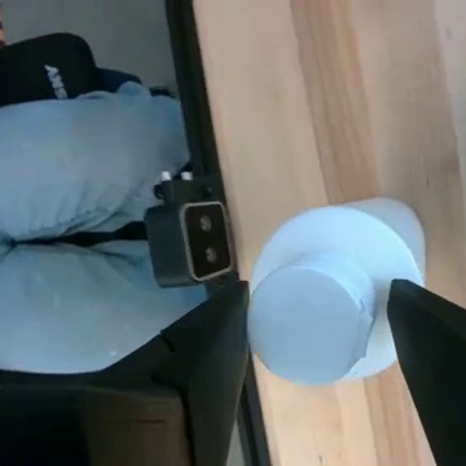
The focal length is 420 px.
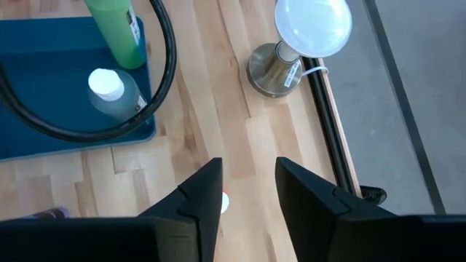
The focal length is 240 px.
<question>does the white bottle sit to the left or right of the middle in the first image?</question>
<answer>right</answer>
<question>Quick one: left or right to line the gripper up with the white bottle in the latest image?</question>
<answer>left</answer>
